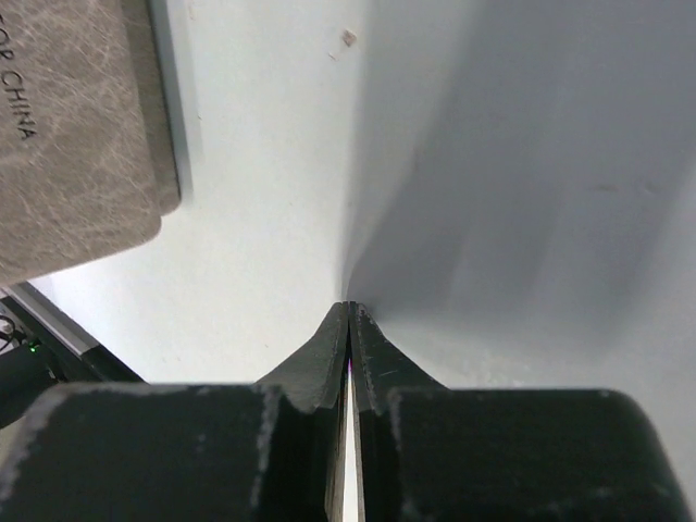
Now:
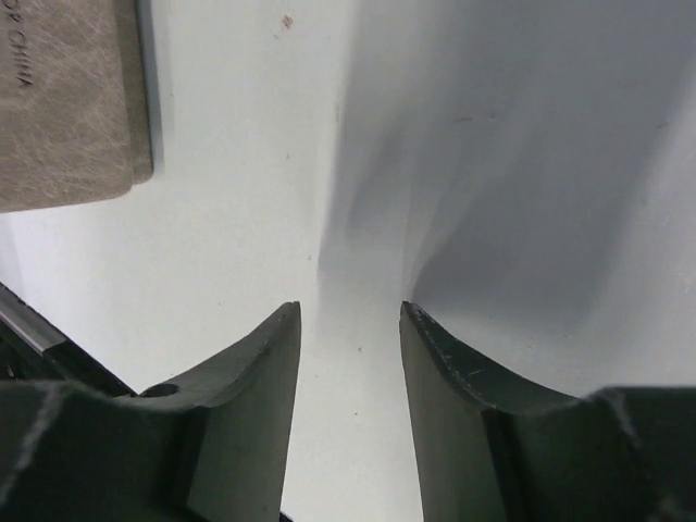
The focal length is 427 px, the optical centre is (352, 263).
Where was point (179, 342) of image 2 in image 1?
[221, 372]
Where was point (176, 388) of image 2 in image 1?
on the gripper
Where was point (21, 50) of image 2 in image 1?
[18, 94]
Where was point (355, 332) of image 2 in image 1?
hidden
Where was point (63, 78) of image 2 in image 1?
[72, 120]
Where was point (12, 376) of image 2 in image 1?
[54, 378]
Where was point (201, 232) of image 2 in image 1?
[241, 270]
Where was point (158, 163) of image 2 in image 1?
[186, 190]
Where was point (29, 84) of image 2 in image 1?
[33, 133]
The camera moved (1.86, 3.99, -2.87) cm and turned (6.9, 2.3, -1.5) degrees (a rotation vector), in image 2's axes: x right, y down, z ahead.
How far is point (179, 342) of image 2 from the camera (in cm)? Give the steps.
In image 1: (221, 372)
Lens distortion: small
With the camera's turn undone = (221, 372) rotated by (-6.9, -2.3, 1.5) degrees = (193, 427)
Disparity in y = 427 − 342 = 85 px
Pixels from centre = 427 − 263 = 164 px
Depth = (focal length × move down − pixels from centre × move ahead) ÷ disparity = (427 × 3.99 − 164 × (-2.87)) ÷ 85 = (1703.73 − (-470.68)) ÷ 85 = 2174.41 ÷ 85 = 25.6 cm
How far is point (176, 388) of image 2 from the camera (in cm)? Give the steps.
In image 1: it moves with the camera, so can't triangulate
Estimated depth ≈ 7.7 cm
